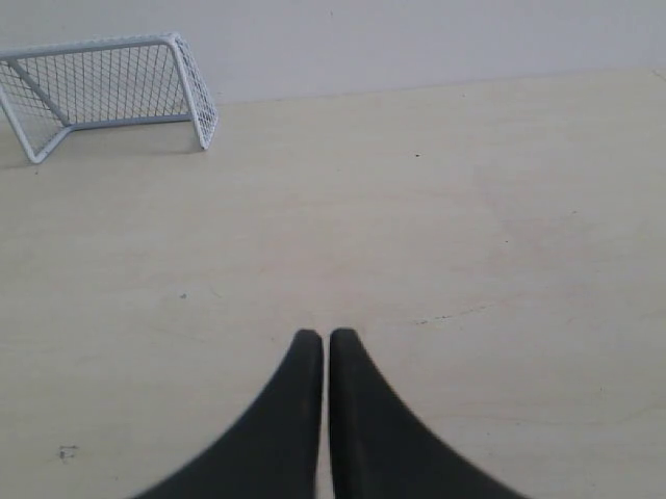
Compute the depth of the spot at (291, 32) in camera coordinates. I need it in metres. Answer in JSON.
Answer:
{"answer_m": 0.624}
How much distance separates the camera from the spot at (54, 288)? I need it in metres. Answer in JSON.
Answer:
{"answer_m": 0.415}
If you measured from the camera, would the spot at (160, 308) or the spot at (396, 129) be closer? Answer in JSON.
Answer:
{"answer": "spot at (160, 308)"}
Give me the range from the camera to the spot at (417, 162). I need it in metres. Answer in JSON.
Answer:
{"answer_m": 0.518}
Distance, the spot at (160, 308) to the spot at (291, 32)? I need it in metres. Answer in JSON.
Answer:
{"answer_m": 0.389}
